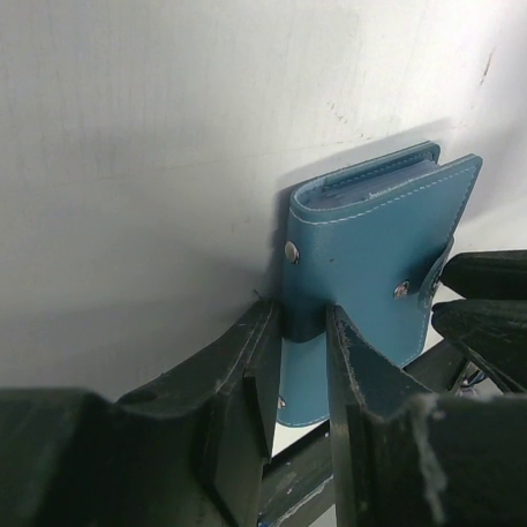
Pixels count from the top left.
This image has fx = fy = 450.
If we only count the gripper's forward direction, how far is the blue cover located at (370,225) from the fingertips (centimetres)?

1.2 centimetres

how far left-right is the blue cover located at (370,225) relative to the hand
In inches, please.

0.8 inches right

